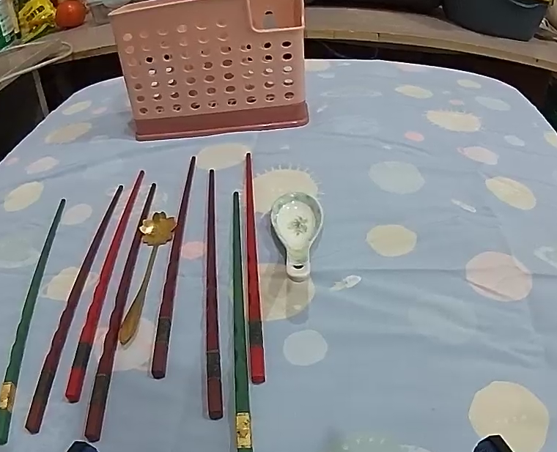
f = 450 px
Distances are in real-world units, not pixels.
Going straight from pixel 540,365 to pixel 172,382 covers 211 millimetres.
In the real scene, pixel 313,264 and pixel 118,132 are separated by 318 millimetres, point to point.
Pixel 231,400 sits 221 millimetres from the camera.
In this image, the depth of pixel 323,285 is roughly 283 millimetres.
The z-distance from the camera to pixel 74,288 is 291 millimetres.
